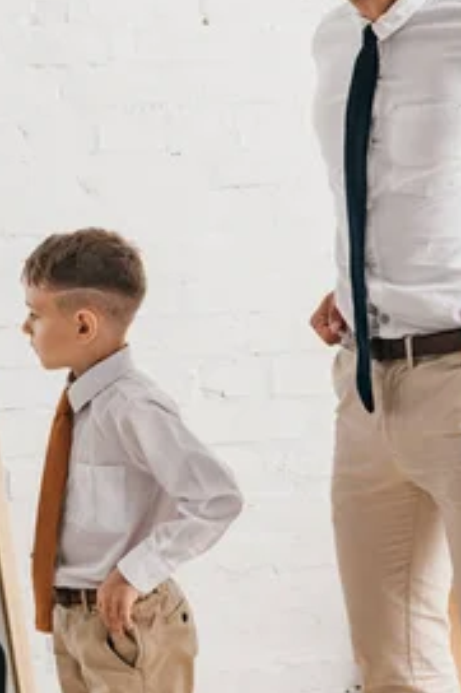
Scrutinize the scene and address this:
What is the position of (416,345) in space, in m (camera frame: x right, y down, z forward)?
(0.23, 0.00, 2.41)

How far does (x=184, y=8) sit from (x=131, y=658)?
1133mm

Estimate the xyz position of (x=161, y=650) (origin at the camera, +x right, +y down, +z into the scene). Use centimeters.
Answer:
(-9, 39, 252)

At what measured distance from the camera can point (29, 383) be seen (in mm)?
3180

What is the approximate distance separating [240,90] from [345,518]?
0.89 m

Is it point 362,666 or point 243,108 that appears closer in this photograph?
point 362,666

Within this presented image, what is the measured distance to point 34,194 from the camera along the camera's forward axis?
3.14m

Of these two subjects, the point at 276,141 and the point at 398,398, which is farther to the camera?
the point at 276,141

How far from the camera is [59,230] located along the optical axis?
3164mm

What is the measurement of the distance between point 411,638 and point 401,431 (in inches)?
12.6

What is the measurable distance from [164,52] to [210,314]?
1.39ft

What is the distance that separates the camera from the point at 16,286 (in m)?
3.16

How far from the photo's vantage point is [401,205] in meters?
2.41

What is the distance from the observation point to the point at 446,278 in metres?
2.39

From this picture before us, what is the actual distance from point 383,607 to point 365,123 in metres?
0.63

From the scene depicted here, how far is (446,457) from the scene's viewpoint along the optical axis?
239 centimetres

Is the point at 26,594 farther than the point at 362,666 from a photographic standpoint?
Yes

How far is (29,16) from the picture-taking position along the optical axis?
311 cm

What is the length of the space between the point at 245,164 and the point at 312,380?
1.22ft

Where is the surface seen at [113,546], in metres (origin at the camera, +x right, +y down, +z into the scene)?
(-0.15, 0.26, 2.55)

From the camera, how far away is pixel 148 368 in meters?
3.22
